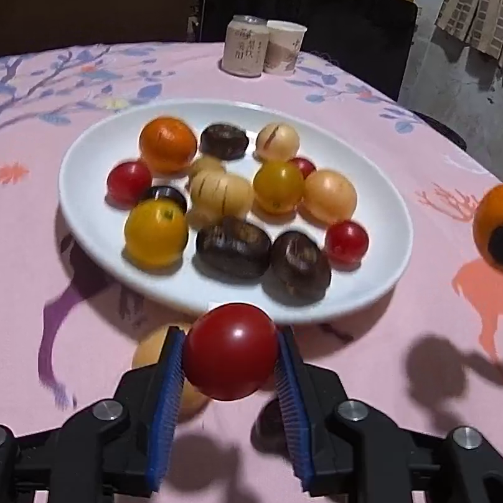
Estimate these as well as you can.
**Question:** Hey, which is nearer the camera, the red tomato at (232, 347) or the dark wrinkled fruit at (235, 248)?
**Answer:** The red tomato

**Question:** Give me the width of the red tomato at (232, 347), please.
**Answer:** 1.1 inches

**Question:** I'd like to know the width of the yellow round fruit at (156, 235).
**Answer:** 1.4 inches

**Question:** between the yellow round fruit at (156, 235) and the paper cup at (284, 35) which is further from camera
**Answer:** The paper cup

**Question:** Give your best guess for how wide the dark wrinkled fruit at (235, 248) is.
**Answer:** 1.7 inches

